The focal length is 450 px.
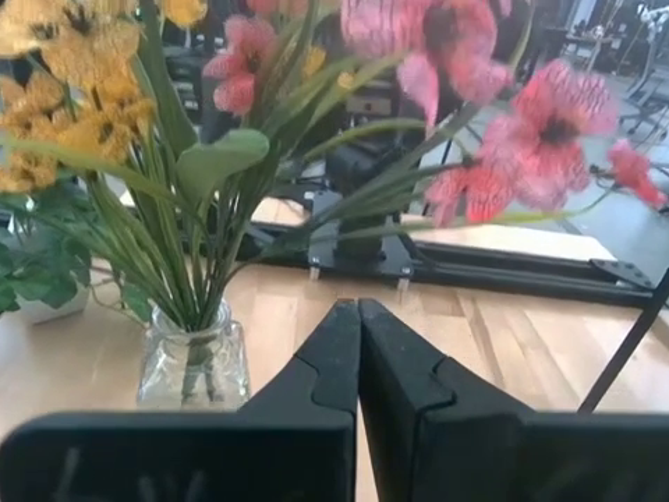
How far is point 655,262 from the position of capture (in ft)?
8.371

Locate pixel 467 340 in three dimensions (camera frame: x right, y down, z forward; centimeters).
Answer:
(13.8, 9.4, 47.7)

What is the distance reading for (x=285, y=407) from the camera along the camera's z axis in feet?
0.194

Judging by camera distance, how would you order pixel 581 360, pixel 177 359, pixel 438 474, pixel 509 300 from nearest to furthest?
pixel 438 474, pixel 177 359, pixel 581 360, pixel 509 300

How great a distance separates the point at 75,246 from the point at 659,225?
3514 mm

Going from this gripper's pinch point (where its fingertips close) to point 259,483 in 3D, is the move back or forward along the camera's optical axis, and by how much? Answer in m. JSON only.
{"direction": "back", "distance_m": 0.075}

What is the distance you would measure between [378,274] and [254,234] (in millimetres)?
156

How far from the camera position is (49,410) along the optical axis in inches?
13.16

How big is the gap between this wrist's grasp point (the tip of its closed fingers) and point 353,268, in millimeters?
423

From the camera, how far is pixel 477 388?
0.217 ft

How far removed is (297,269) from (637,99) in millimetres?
4513

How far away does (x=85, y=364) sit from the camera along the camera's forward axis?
1.238 feet

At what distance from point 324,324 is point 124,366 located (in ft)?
1.155

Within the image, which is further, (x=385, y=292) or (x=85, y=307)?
(x=385, y=292)

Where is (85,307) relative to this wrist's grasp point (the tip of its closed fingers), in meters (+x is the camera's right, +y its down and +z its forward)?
(-0.251, 0.038, 0.324)

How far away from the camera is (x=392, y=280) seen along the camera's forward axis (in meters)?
0.547

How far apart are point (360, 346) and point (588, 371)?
46.5 centimetres

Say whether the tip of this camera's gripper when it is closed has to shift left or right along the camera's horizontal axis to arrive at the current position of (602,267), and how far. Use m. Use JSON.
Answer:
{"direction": "right", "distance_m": 0.351}

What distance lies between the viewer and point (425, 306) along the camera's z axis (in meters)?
0.520

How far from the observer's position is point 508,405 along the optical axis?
0.062 meters

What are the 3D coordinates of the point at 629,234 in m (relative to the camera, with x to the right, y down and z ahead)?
(1.796, -0.099, 2.813)

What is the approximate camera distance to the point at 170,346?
0.816 ft

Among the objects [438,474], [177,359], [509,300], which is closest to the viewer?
[438,474]

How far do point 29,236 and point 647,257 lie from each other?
9.849 ft

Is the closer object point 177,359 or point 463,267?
point 177,359

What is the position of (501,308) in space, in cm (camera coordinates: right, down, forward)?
(19.4, 6.7, 53.6)

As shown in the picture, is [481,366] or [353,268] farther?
[353,268]
